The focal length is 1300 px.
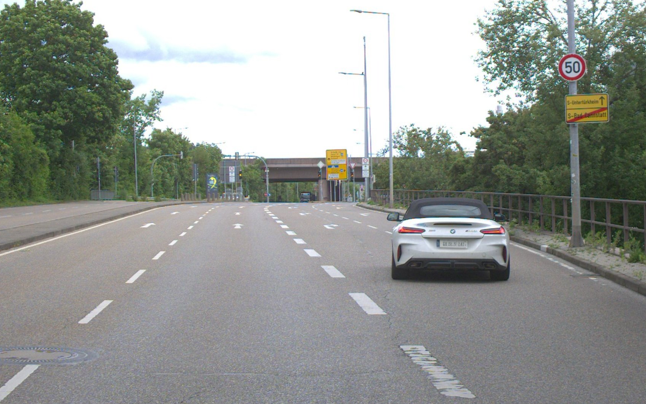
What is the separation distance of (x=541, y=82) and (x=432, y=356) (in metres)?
28.4

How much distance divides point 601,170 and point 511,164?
18.0 m

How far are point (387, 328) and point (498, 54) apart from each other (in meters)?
27.2

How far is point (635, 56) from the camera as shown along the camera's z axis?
129 ft

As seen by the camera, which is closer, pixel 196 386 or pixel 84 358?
pixel 196 386

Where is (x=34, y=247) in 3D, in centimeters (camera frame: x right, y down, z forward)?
(-649, 101, 2922)

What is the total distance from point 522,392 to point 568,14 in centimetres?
3032

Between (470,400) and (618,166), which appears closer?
(470,400)

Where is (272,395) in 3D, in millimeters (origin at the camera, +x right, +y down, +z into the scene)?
(-363, 1388, 9384)

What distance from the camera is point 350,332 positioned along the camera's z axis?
13.5m

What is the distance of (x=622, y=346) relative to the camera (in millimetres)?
12532

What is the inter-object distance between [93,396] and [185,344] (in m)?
3.00

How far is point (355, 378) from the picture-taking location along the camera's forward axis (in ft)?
34.1

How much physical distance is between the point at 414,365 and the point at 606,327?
3.85 meters

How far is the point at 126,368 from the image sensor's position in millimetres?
10749

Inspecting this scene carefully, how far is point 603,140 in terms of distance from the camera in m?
34.2

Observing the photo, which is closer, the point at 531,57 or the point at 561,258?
the point at 561,258

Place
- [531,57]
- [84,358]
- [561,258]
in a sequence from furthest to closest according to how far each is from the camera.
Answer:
1. [531,57]
2. [561,258]
3. [84,358]

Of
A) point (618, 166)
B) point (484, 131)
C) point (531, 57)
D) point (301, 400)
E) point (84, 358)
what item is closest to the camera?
point (301, 400)

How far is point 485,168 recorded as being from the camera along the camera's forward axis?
54948 millimetres

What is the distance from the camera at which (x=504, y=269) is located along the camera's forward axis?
19493 mm

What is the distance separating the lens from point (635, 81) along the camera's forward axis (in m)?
38.3

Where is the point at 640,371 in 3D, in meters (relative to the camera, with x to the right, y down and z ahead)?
(2.63, 1.39, 10.75)
